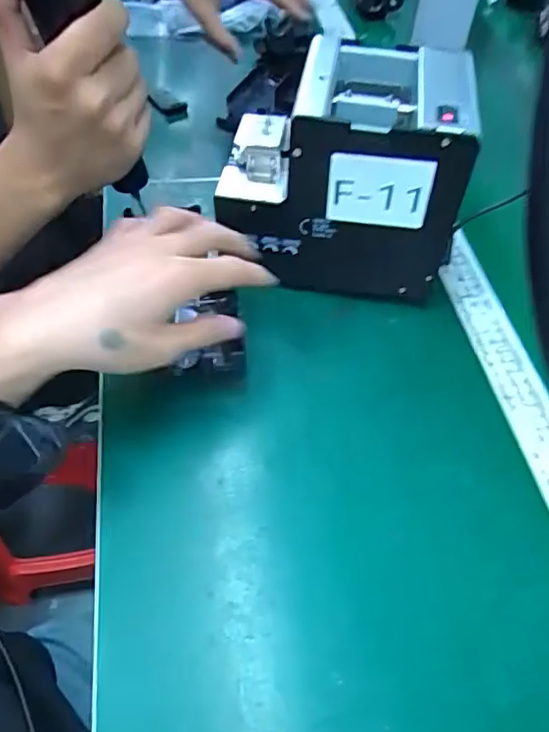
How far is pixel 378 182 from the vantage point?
39.2 cm

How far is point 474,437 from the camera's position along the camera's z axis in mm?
414

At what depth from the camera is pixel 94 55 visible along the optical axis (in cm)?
37.8

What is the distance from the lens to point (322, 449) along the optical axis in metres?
0.422

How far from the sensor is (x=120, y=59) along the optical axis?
15.11 inches

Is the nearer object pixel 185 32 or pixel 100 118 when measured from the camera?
pixel 100 118

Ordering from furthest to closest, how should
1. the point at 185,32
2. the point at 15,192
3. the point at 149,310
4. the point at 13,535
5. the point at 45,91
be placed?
the point at 13,535 → the point at 185,32 → the point at 15,192 → the point at 45,91 → the point at 149,310

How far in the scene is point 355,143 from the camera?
37.6cm

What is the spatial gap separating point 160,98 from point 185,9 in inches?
4.45

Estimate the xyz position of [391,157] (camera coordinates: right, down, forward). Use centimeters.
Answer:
(7.9, -13.5, 37.6)

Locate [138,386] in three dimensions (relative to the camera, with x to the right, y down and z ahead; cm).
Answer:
(-9.4, 1.6, 38.8)

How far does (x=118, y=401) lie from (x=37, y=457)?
0.099 metres

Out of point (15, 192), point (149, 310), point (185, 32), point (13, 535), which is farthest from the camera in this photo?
point (13, 535)

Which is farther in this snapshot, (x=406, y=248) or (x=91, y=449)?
(x=91, y=449)

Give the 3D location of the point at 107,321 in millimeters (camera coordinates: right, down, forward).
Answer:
(-91, -23, 309)

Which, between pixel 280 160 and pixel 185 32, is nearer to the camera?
pixel 280 160

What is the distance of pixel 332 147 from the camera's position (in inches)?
14.99

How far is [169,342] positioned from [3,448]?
4.29 inches

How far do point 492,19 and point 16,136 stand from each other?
0.874 meters

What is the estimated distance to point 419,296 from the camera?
0.460 meters

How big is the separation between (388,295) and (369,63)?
0.175m

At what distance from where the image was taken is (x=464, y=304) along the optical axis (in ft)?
1.587

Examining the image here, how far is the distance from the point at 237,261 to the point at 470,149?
0.553ft
